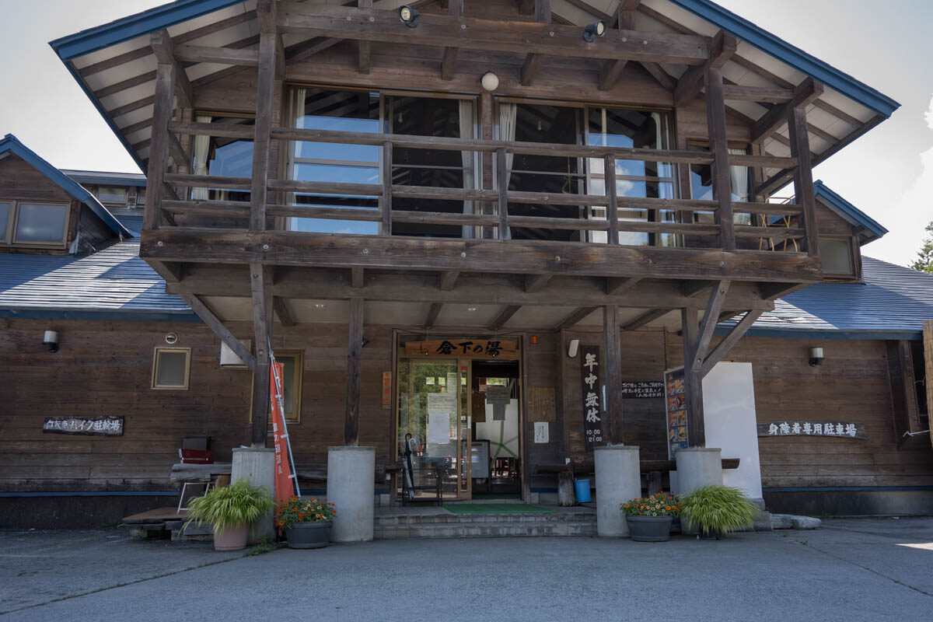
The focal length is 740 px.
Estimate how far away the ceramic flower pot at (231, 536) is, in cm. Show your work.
Opposite edges: (213, 538), (248, 538)
Actual size ≈ 37.4 cm
Apparent size = 248 - 213 = 35 px
Distance from the camera = focal length · actual size / apparent size = 740 · 37.4 / 35 = 790.7 cm
